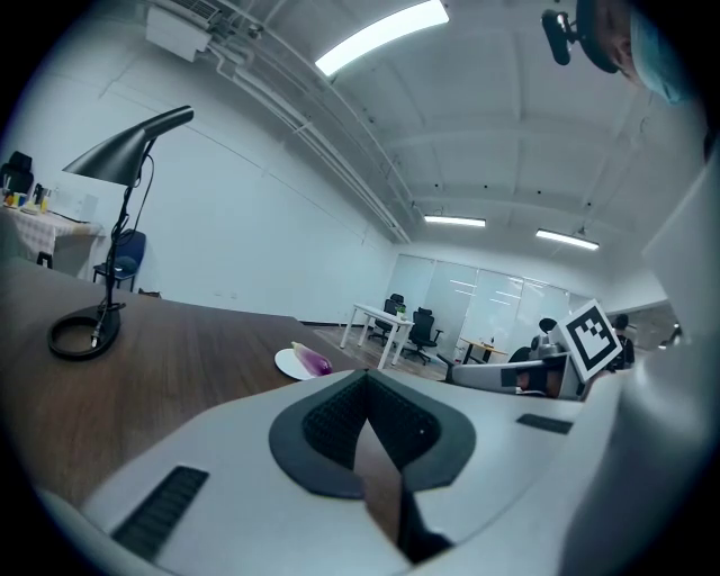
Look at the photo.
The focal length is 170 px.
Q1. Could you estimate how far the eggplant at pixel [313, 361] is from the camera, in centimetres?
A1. Looks like 41.4 centimetres.

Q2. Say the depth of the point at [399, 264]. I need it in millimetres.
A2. Estimated at 4712 millimetres.

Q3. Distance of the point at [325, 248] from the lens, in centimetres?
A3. The depth is 317.3 centimetres.

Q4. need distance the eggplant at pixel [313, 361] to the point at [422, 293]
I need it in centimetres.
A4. I get 415.4 centimetres.

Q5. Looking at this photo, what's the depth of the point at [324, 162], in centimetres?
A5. It's about 272.3 centimetres away.

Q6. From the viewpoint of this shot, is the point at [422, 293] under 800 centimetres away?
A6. yes

